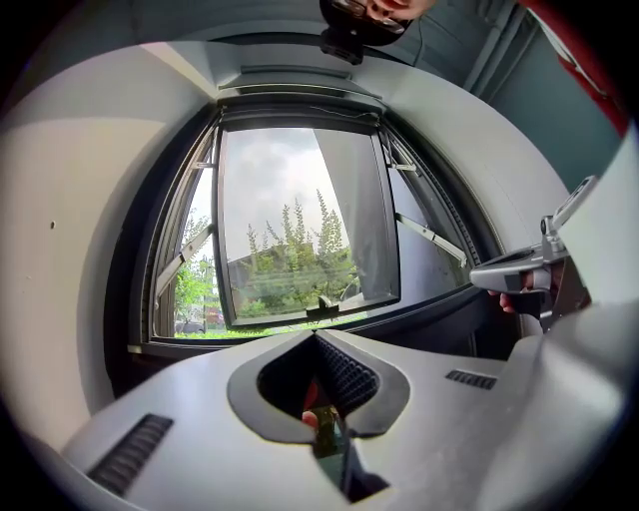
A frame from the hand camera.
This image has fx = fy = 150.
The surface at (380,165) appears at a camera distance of 57.2cm.
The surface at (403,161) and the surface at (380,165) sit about 11.4cm from each other.
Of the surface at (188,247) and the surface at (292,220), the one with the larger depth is the surface at (292,220).
